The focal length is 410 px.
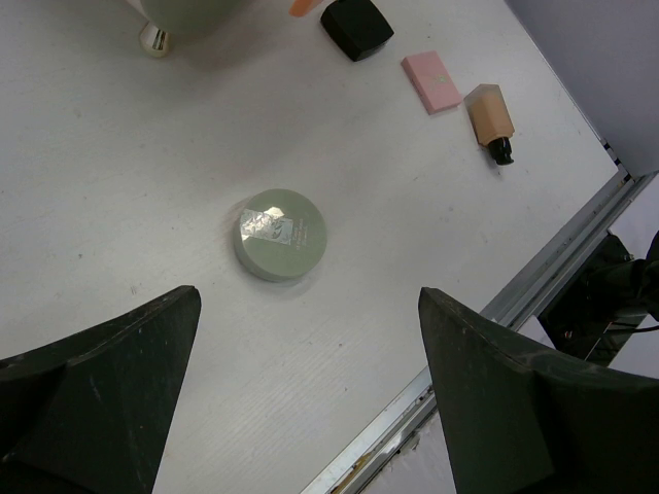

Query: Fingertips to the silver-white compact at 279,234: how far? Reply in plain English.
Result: Straight-line range from the fingertips to the silver-white compact at 279,234: 18.8 cm.
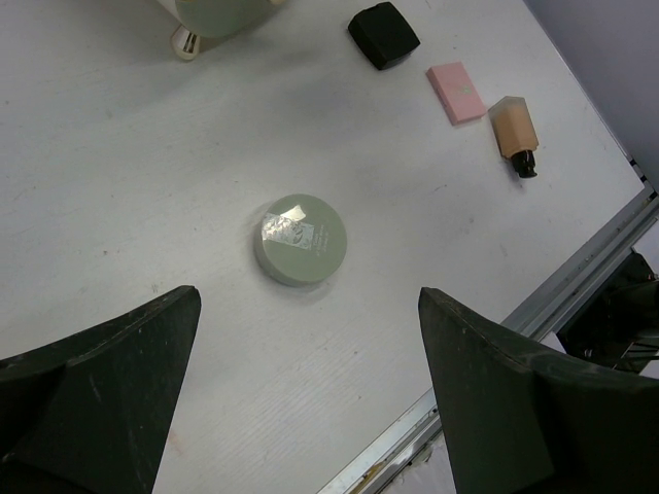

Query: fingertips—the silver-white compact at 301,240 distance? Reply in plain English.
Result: Straight-line range from the fingertips to the silver-white compact at 301,240: 18.7 cm.
